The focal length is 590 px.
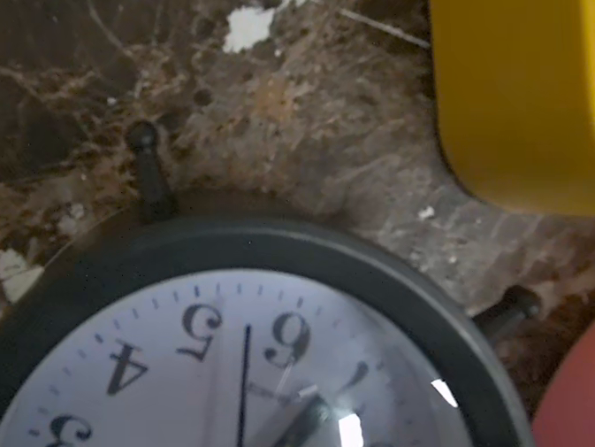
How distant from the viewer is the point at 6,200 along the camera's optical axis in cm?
10.5

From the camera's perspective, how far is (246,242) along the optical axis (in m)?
0.076

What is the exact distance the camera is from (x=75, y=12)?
0.106m

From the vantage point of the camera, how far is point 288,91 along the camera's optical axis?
0.382 feet

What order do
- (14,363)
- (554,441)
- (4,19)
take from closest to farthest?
(14,363) → (4,19) → (554,441)

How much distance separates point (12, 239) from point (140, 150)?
0.095 feet

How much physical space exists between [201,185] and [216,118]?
13 millimetres

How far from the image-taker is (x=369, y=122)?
121 millimetres

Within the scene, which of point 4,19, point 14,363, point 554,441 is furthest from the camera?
point 554,441

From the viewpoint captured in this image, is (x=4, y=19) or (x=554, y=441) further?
(x=554, y=441)

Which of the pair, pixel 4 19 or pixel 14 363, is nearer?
pixel 14 363

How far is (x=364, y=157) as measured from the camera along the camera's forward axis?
0.398 feet

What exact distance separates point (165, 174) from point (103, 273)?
40 millimetres

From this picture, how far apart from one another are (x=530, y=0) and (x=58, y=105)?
0.081 m

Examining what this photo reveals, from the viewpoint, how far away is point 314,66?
11.7 cm

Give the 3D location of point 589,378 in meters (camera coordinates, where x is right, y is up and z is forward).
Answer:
(0.055, -0.027, 0.126)

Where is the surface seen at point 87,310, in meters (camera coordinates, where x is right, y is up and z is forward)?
(-0.027, -0.010, 0.074)

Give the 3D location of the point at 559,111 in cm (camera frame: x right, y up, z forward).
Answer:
(3.7, 1.5, 9.1)

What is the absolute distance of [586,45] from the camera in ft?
0.278

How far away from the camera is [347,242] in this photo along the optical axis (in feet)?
0.258

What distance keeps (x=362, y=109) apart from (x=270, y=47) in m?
0.022

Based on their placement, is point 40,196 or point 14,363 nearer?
point 14,363

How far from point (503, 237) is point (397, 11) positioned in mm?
48
